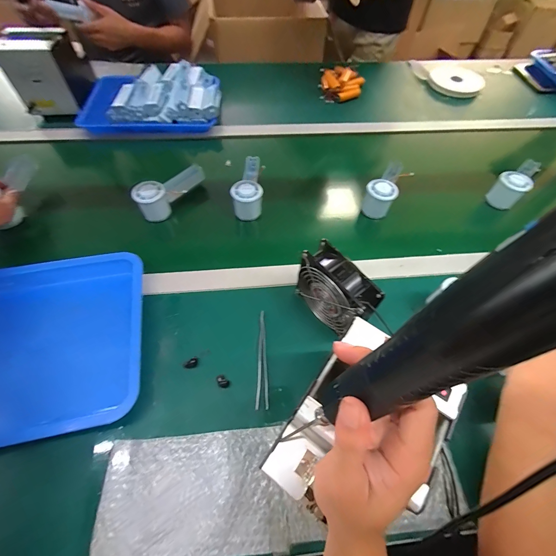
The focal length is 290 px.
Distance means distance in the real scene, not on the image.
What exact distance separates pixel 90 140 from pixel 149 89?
0.192m

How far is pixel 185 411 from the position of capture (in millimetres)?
420

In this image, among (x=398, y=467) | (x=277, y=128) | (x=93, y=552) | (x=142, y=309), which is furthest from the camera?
(x=277, y=128)

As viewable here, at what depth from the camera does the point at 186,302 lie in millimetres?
478

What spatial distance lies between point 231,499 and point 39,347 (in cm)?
38.6

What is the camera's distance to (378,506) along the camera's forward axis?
18.1cm

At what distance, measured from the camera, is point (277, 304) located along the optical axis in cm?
47.6

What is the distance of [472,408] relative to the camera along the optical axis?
16.44 inches

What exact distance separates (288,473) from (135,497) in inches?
7.75

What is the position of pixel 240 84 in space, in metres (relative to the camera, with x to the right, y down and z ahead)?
(-0.119, -0.612, 0.914)

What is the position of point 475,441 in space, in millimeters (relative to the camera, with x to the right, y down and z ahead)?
(277, 230, 406)

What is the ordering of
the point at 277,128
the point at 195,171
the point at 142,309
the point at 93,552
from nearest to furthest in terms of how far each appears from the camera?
the point at 93,552, the point at 142,309, the point at 195,171, the point at 277,128

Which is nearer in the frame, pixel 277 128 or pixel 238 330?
pixel 238 330

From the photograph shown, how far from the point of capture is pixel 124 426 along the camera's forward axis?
38.1 cm

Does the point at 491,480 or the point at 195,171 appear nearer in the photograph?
the point at 491,480

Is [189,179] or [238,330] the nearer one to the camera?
[238,330]

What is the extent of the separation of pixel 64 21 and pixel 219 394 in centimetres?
111.9

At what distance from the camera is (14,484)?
35.6cm

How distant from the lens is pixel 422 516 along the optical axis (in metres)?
0.341

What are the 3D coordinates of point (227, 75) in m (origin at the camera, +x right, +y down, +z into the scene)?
(-0.158, -0.638, 0.908)

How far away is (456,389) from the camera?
0.277 meters

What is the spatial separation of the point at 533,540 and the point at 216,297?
46.5 centimetres

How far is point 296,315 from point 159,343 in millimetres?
214
